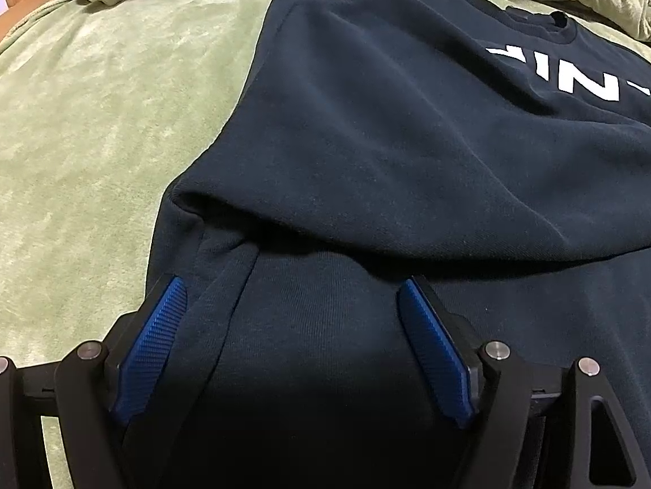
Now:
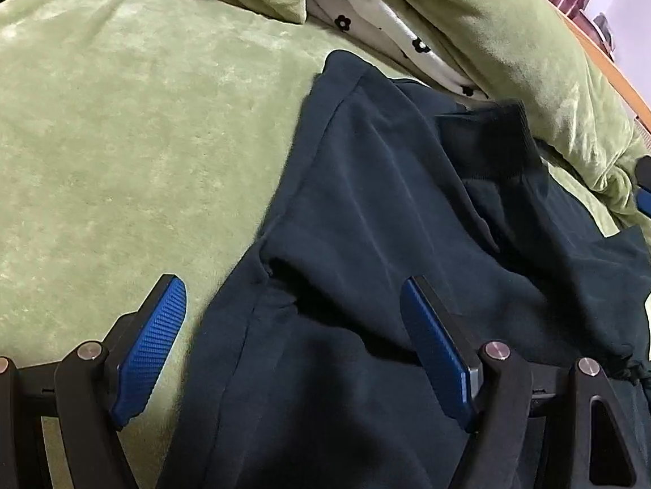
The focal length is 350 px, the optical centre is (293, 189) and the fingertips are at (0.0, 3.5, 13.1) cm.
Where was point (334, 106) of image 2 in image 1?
[285, 13]
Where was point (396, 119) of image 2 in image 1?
out of view
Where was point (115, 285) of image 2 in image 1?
[65, 265]
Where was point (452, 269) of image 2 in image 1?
[481, 133]
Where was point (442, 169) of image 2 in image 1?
[437, 29]
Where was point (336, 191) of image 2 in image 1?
[299, 90]
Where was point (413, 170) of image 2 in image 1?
[399, 41]
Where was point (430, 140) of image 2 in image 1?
[411, 3]
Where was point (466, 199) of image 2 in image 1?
[481, 52]
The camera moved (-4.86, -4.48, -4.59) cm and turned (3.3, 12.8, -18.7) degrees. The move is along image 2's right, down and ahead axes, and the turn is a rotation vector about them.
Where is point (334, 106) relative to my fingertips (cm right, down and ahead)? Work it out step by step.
Same point in image 1: (285, 13)
Lens distortion: too large to triangulate
Depth by eye ≈ 27.1 cm
Right of the camera ≈ 3.3 cm
Down from the camera ≈ -6.6 cm
From the fingertips = (right, down, depth) - fingertips = (3.3, -6.6, 27.1) - (0.0, 3.5, 13.1) = (3.3, -10.1, 14.0) cm
Between the fingers? no
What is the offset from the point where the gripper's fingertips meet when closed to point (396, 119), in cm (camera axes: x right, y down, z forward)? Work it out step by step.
Same point in image 1: out of view, so can't triangulate
Depth by eye ≈ 26.9 cm
Right of the camera ≈ 8.4 cm
Down from the camera ≈ -5.7 cm
From the fingertips = (right, down, depth) - fingertips = (8.4, -5.7, 26.9) - (0.0, 3.5, 13.1) = (8.4, -9.2, 13.8) cm
Between the fingers? no
